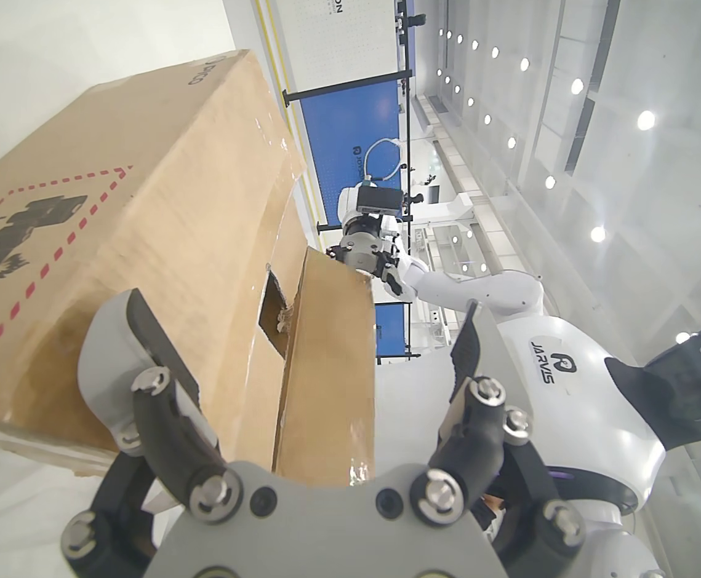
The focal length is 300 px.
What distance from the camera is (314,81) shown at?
2.60 m

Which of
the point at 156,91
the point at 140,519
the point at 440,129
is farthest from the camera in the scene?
the point at 440,129

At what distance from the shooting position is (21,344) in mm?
72

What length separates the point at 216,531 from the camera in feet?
0.16

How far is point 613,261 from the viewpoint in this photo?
4.29m

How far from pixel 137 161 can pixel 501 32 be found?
7.84 metres

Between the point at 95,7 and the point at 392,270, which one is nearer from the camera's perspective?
the point at 95,7

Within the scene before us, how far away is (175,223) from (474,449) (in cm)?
15.0

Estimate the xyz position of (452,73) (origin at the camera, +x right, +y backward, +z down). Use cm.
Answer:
(228.5, -665.7, -484.0)

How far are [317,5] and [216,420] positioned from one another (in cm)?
310.3

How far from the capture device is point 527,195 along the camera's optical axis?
5730 mm

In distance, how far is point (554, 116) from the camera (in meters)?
4.89

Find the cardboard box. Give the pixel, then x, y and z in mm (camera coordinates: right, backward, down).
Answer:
[167, 148], at (-94, -143, -73)

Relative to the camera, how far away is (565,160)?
4910 mm

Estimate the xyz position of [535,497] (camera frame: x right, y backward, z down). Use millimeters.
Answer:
(43, -67, 48)

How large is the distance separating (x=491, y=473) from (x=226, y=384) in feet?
0.46

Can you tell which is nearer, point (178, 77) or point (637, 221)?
point (178, 77)

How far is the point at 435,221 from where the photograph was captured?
6416 mm
